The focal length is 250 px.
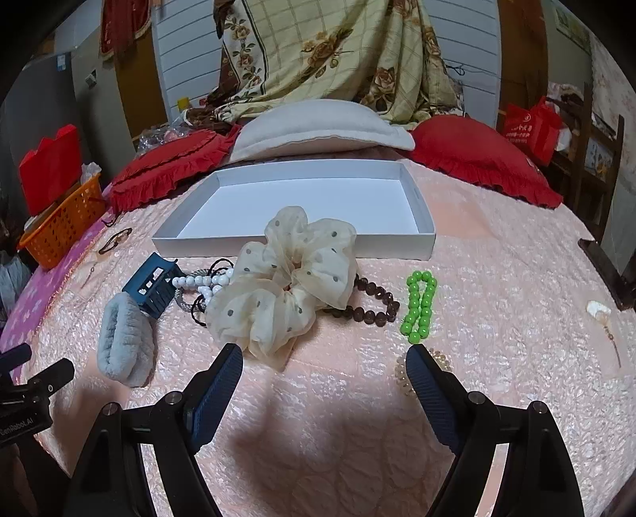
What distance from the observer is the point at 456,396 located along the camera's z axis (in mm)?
69

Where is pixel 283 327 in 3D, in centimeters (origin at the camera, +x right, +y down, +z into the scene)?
(-2.4, 2.9, 15.5)

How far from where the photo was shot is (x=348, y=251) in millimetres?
172

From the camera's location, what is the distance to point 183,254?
0.271 m

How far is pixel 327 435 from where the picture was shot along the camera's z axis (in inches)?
5.34

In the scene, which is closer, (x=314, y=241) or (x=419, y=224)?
(x=314, y=241)

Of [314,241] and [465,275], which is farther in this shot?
[465,275]

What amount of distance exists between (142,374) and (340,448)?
0.167m

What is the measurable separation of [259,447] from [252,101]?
1089 mm

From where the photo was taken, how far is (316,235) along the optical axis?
0.178m

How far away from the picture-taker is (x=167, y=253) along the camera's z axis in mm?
274

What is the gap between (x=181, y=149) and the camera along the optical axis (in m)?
0.419

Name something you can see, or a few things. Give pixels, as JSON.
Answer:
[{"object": "cream dotted scrunchie", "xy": [286, 286]}, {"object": "open white box", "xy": [298, 203]}, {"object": "gold spiral ring", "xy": [402, 376]}, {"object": "small white ornament", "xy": [600, 313]}]

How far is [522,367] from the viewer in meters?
0.144

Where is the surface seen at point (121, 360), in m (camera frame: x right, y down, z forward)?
(-0.157, 0.062, 0.139)

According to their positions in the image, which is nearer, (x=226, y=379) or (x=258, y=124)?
(x=226, y=379)

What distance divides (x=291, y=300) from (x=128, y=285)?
0.195 meters

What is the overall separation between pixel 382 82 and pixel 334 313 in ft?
3.190
